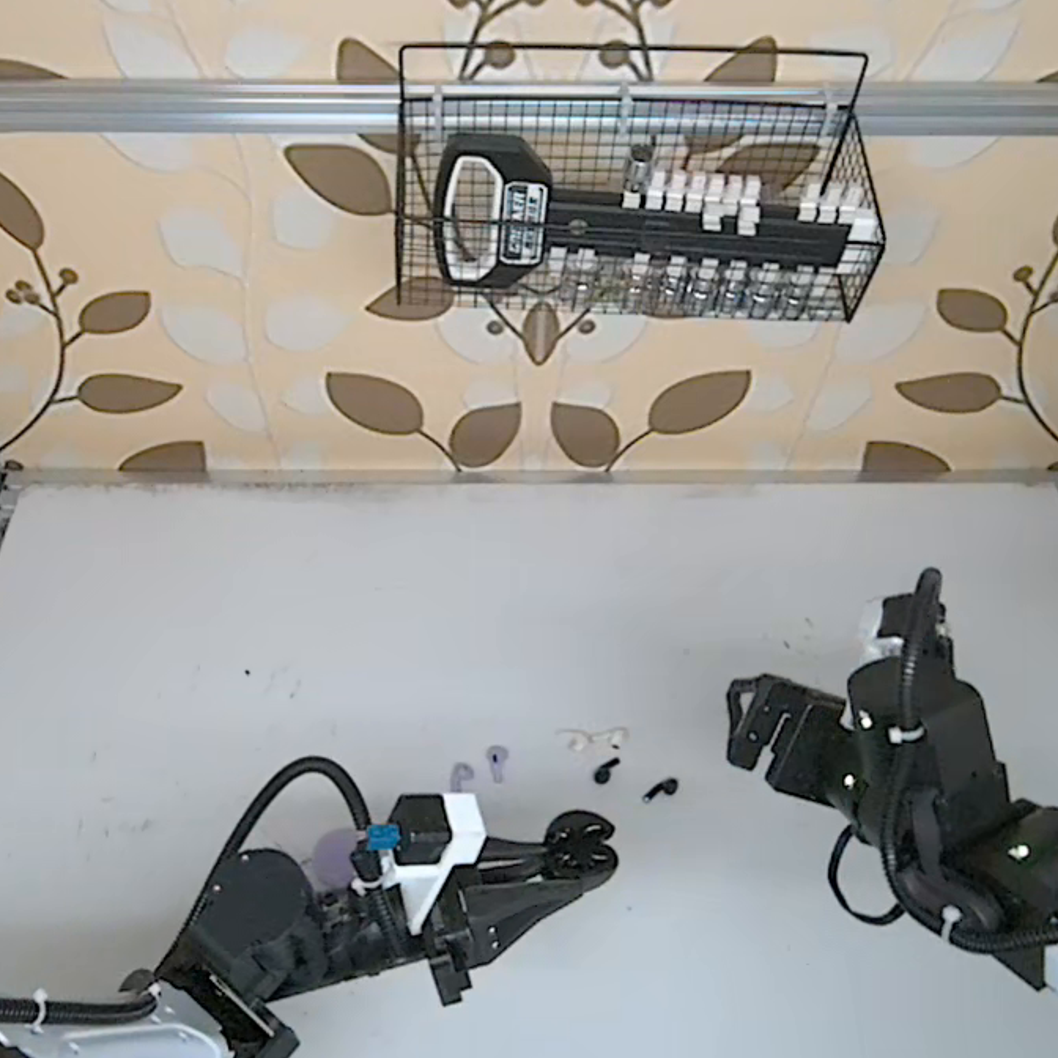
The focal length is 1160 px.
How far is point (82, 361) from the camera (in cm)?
114.6
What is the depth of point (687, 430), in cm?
122.0
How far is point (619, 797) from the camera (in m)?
0.996
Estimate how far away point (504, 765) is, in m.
1.007
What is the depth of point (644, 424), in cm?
121.8
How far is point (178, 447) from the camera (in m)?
1.242
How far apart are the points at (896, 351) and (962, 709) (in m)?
0.634
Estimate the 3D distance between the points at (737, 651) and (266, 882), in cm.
58.7
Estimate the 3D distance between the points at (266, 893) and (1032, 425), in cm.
96.9
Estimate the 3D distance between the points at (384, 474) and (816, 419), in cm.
45.6
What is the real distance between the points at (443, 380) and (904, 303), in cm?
44.4
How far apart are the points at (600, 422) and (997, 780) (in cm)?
66.3
